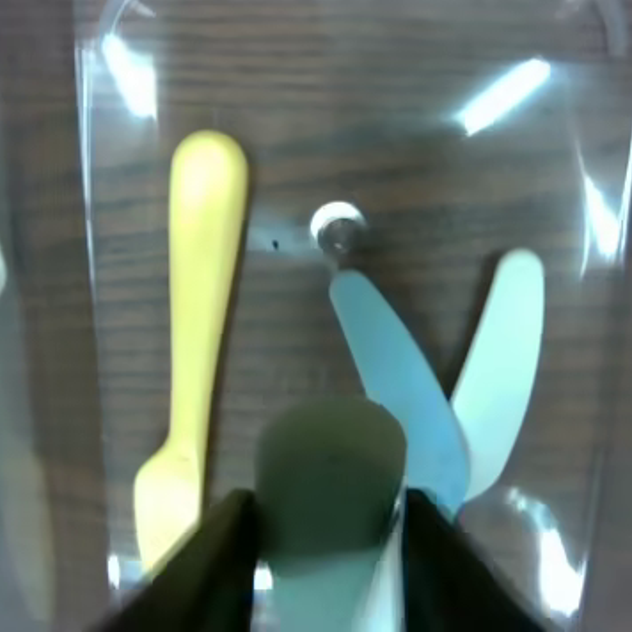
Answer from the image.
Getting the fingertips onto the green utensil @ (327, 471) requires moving 0.2 cm right, 1.5 cm up and 0.5 cm back.
